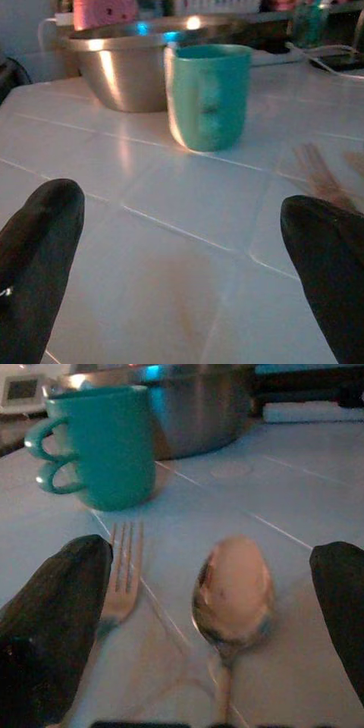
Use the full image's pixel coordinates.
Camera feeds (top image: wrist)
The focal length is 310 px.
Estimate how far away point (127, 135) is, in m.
0.364
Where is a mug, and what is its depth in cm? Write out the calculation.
Position in the image: (209, 95)
Opposite edges: (166, 98), (247, 98)
Size in the image = 247 - 166 = 81 px
True size ≈ 7.3 cm
Depth = focal length × true size / size in the image = 310 × 7.3 / 81 = 27.9 cm
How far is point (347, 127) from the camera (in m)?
0.336
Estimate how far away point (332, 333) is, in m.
0.074
